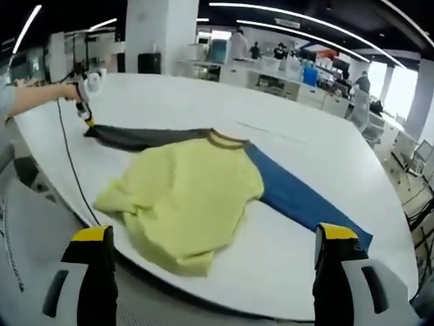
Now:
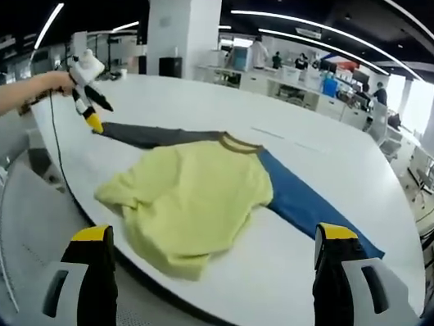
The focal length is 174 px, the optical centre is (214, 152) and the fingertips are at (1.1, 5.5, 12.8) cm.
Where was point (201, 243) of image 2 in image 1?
[204, 241]
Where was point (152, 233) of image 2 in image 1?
[157, 237]
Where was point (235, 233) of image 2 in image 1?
[233, 228]
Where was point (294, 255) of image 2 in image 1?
[290, 245]
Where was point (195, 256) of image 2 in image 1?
[200, 254]
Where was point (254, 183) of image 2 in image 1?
[245, 178]
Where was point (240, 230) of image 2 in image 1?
[238, 225]
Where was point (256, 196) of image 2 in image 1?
[249, 191]
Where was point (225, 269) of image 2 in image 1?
[228, 263]
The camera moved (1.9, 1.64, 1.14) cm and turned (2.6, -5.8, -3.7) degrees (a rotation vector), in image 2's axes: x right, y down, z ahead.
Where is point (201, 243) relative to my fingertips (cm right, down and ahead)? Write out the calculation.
Match in image 1: (204, 241)
Lens distortion: noticeable, but triangulation still works here
Without the rotation = (204, 241) rotated by (-2.6, 5.8, 3.7) degrees = (215, 251)
Parallax in x = 215 - 201 = 14 px
Pixels from centre = 215 - 214 = 1 px
Depth = (focal length × move right - pixels from centre × move ahead) / parallax = (174 × 1.9 - 1 × 1.14) / 14 = (330.6 - 1.14) / 14 = 329.46 / 14 = 23.5 cm
Right of the camera ≈ -1.9 cm
Down from the camera ≈ 13.7 cm
From the fingertips = (right, down, depth) - fingertips = (-1.9, 13.7, 23.5) - (1.1, 5.5, 12.8) = (-3.0, 8.2, 10.7) cm
Between the fingers? no
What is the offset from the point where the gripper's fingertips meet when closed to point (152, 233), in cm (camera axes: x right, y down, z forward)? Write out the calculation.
Match in image 1: (157, 237)
Lens distortion: noticeable, but triangulation still works here
Without the rotation = (157, 237) rotated by (-2.6, 5.8, 3.7) degrees = (169, 241)
Parallax in x = 169 - 152 = 17 px
Pixels from centre = 169 - 214 = -45 px
Depth = (focal length × move right - pixels from centre × move ahead) / parallax = (174 × 1.9 - (-45) × 1.14) / 17 = (330.6 - (-51.3)) / 17 = 381.9 / 17 = 22.5 cm
Right of the camera ≈ -9.0 cm
Down from the camera ≈ 11.9 cm
From the fingertips = (right, down, depth) - fingertips = (-9.0, 11.9, 22.5) - (1.1, 5.5, 12.8) = (-10.1, 6.4, 9.7) cm
Between the fingers? no
